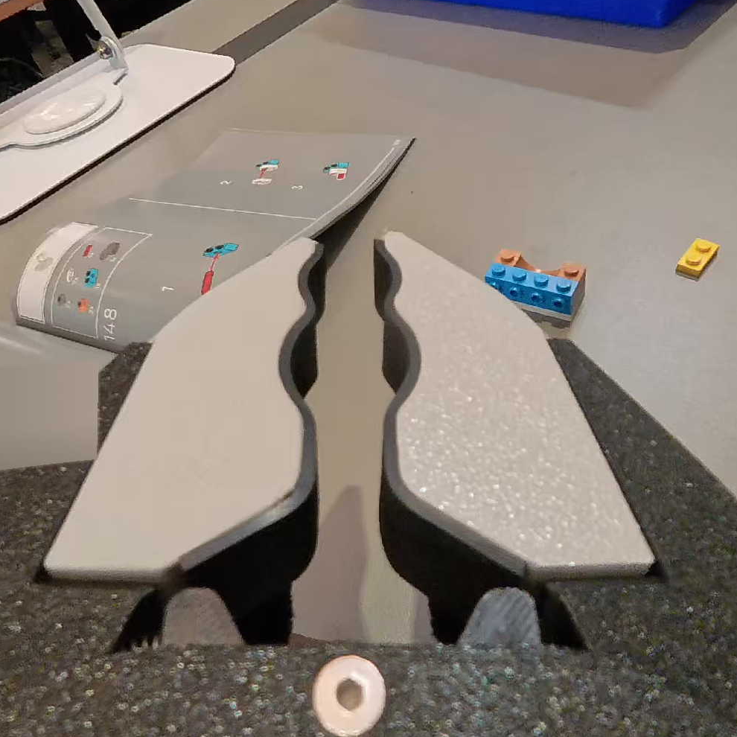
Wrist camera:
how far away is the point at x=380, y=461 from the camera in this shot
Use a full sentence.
The point at x=380, y=461 appears at a camera distance of 0.198 m.

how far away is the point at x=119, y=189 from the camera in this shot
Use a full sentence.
The point at x=119, y=189 appears at a camera distance of 0.346 m.

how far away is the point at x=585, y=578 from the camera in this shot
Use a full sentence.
The point at x=585, y=578 appears at a camera distance of 0.067 m.

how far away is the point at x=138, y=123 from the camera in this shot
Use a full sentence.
The point at x=138, y=123 appears at a camera distance of 0.388 m.

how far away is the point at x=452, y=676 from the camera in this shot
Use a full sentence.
The point at x=452, y=676 appears at a camera distance of 0.055 m.

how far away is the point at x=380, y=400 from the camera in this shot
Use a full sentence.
The point at x=380, y=400 appears at a camera distance of 0.213 m.

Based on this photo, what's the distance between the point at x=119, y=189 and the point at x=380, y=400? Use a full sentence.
Measured point to point, the point at x=119, y=189 and the point at x=380, y=400 are 0.236 m apart.

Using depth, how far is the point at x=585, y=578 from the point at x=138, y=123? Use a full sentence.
A string stretched from the point at x=585, y=578 to the point at x=138, y=123 would measure 0.415 m.

